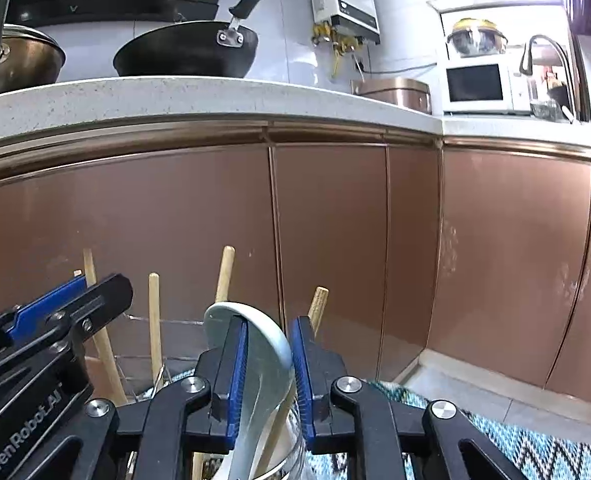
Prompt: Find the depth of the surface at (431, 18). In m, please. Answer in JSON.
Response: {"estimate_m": 1.090}

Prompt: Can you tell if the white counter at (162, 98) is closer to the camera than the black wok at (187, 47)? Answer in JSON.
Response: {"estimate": true}

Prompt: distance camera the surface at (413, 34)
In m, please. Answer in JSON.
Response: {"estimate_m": 1.173}

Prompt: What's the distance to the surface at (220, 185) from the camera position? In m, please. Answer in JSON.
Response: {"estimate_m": 0.345}

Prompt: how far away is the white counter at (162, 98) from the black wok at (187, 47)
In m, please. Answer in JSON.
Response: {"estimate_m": 0.277}

